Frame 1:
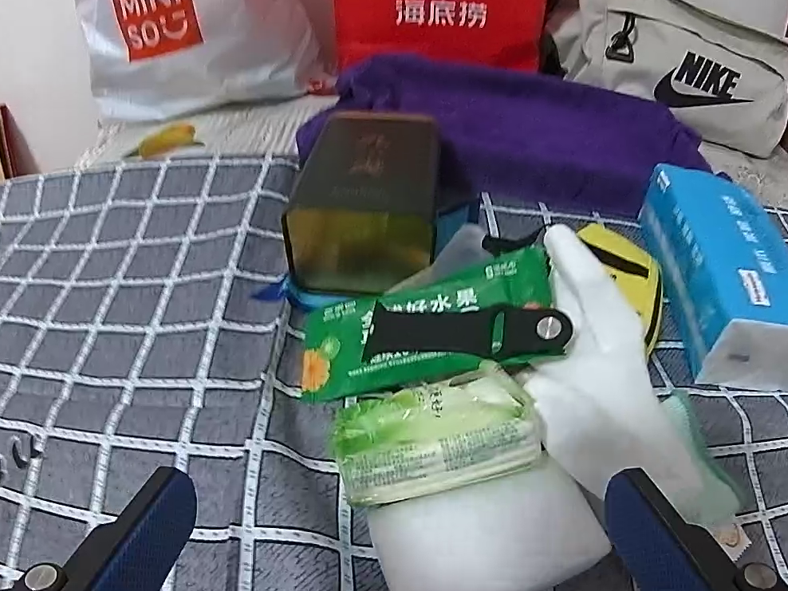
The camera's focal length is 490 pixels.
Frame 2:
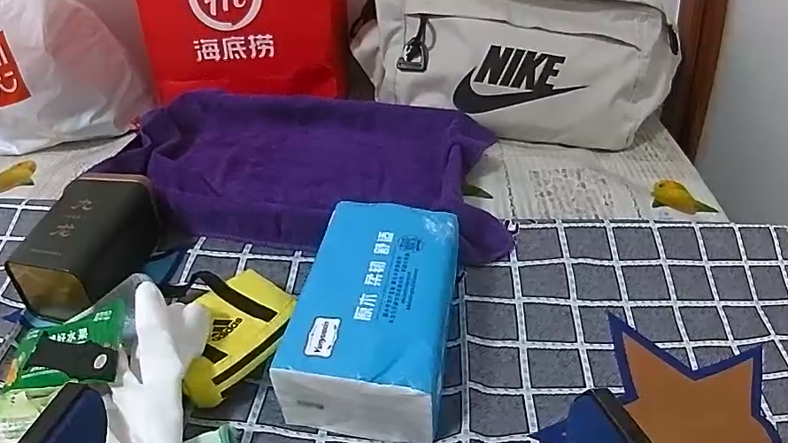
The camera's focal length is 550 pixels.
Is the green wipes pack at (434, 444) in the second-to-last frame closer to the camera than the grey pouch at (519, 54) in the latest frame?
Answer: Yes
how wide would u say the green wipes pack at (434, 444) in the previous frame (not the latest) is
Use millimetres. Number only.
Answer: 41
